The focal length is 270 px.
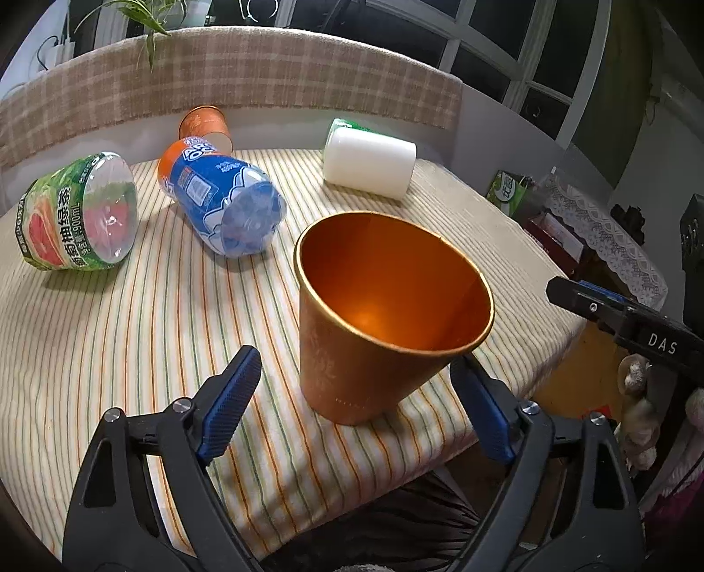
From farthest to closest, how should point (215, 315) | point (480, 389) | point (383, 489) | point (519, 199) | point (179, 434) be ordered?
point (519, 199) > point (215, 315) > point (383, 489) > point (480, 389) > point (179, 434)

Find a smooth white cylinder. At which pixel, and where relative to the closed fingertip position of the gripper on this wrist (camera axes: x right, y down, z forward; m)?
[370, 159], offset (0.019, -0.164, 0.142)

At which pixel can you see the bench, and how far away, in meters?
(132, 335), 0.123 meters

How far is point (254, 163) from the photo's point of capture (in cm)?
31.4

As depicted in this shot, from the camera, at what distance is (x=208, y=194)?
149mm

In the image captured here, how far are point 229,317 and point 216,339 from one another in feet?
0.059

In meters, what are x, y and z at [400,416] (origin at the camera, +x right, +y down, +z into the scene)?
(0.026, 0.076, 0.134)

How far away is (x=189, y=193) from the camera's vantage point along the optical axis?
0.525ft

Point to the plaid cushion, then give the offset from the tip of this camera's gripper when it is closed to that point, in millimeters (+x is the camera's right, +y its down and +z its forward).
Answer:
[247, 71], offset (-154, -336, 154)

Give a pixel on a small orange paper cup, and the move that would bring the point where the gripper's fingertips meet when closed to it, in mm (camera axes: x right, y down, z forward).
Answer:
(203,126), offset (-176, -215, 117)

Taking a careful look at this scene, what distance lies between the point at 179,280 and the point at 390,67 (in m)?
0.464

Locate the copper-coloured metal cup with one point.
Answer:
[374, 317]

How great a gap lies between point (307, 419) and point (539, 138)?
39.83 inches

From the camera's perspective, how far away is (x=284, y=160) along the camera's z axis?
341 millimetres

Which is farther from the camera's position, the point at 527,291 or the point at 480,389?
the point at 527,291

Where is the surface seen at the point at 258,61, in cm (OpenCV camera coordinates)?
(-13.8, -31.5, 28.1)

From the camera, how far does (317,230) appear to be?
101 mm

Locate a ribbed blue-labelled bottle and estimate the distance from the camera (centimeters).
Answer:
(222, 200), 14.7 centimeters

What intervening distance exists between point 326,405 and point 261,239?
0.126 meters

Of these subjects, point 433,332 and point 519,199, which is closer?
point 433,332

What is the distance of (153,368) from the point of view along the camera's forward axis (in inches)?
4.50

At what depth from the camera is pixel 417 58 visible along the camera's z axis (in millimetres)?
1042

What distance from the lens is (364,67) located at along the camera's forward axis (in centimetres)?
35.2
